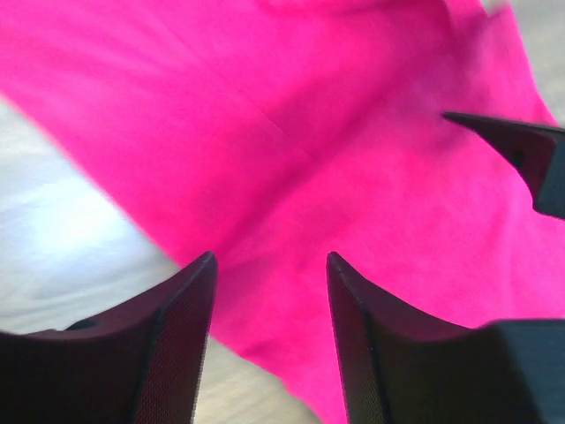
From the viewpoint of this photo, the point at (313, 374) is 22cm away.
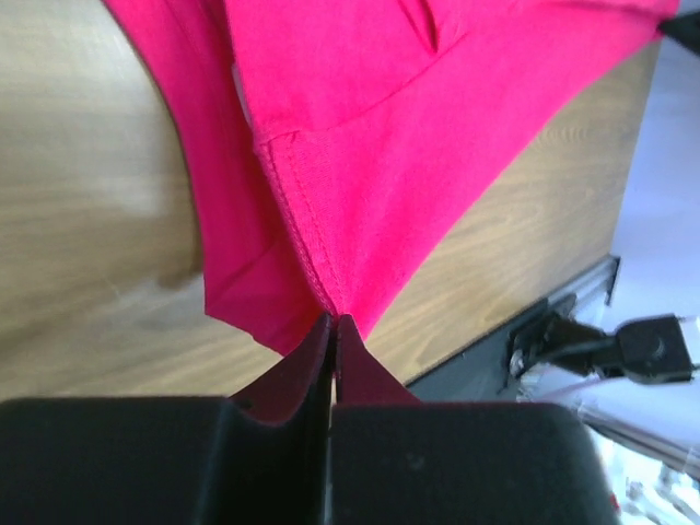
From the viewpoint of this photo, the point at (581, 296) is 65cm away.
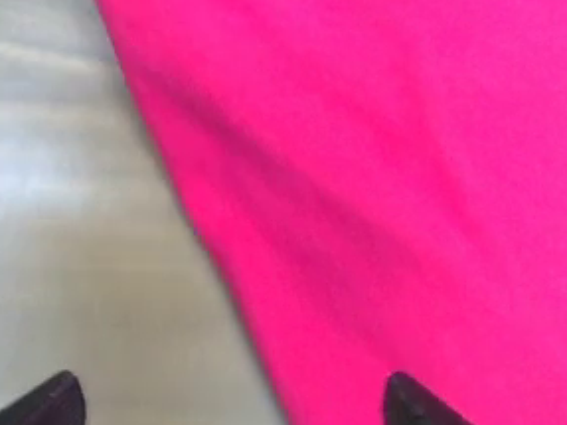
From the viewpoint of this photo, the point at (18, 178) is 22cm away.
